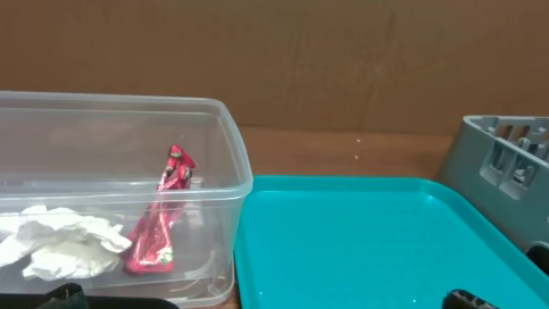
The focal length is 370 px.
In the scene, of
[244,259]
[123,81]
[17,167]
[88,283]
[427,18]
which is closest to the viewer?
[88,283]

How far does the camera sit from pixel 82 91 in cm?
56.3

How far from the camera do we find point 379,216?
0.435 metres

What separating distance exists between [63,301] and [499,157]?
0.481 meters

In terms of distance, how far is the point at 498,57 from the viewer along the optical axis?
0.657 m

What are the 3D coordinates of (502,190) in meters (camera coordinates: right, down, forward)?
(0.266, 0.042, 0.431)

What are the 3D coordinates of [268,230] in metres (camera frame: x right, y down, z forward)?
(-0.006, 0.080, 0.387)

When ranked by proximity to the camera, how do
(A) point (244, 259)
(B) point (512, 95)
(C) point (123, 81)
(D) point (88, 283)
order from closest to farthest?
(D) point (88, 283) → (A) point (244, 259) → (C) point (123, 81) → (B) point (512, 95)

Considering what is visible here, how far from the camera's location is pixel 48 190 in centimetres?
38.7

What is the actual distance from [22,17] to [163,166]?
1.018ft

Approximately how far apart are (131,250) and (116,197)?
6.7 cm

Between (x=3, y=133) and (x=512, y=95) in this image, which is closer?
(x=3, y=133)

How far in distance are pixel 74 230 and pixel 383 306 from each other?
25.9 cm

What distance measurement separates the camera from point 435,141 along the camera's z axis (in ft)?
2.238

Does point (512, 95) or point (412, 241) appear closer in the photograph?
point (412, 241)

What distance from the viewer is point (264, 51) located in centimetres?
58.2

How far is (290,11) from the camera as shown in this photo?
56.0 cm

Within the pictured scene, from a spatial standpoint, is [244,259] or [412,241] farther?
[412,241]

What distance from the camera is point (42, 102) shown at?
0.360 meters

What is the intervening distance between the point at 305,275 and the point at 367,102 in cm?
40.2

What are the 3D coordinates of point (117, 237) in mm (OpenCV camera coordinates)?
(-119, 63, 274)

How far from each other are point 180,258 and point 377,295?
176 mm

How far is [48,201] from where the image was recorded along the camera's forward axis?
231mm
